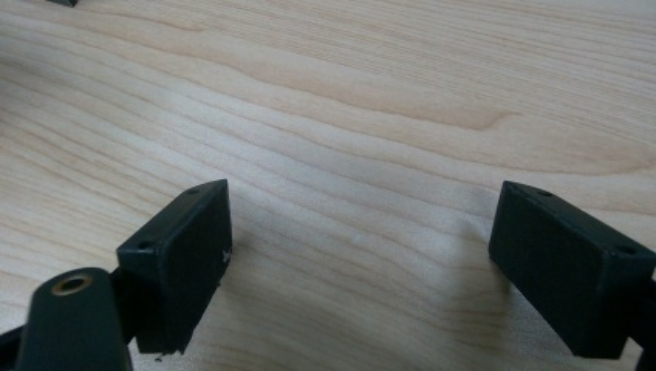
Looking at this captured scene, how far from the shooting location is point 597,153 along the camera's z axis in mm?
119

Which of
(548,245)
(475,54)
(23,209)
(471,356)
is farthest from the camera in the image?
(475,54)

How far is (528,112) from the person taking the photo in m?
0.127

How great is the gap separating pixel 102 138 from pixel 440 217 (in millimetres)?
125

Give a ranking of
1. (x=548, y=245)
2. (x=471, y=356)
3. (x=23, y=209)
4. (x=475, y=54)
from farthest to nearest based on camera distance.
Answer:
(x=475, y=54) > (x=23, y=209) > (x=471, y=356) > (x=548, y=245)

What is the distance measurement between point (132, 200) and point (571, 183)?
15.1 cm

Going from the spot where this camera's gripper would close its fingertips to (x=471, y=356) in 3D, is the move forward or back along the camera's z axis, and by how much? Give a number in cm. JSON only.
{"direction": "back", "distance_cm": 1.8}

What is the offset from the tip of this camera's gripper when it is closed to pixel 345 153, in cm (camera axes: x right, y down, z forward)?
(-0.2, -1.8, 0.9)

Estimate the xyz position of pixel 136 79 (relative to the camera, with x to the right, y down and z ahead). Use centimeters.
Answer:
(-7.8, -4.3, 13.7)

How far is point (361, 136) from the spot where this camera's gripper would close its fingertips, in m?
0.027

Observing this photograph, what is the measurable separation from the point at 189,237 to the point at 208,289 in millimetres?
16

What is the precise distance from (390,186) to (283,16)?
0.096 metres

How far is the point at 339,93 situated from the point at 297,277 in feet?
0.237

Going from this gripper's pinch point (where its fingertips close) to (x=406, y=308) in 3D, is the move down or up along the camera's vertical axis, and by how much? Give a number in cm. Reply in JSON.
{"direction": "down", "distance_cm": 3.0}

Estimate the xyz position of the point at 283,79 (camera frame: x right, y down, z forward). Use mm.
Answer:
(-18, -43, 136)

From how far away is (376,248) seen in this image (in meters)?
0.107

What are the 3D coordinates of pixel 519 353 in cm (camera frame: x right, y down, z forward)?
(5.4, 4.7, 9.4)

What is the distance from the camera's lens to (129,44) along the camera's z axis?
14.6 centimetres

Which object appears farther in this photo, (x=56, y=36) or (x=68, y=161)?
(x=56, y=36)

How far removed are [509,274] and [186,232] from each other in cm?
7.8

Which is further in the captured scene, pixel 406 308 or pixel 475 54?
pixel 475 54

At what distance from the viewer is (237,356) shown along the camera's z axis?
0.313 feet

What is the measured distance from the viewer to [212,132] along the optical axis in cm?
12.6

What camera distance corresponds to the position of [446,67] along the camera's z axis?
0.453 feet

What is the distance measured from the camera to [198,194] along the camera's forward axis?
3.22 inches

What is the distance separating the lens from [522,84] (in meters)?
0.133

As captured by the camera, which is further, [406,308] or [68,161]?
[68,161]
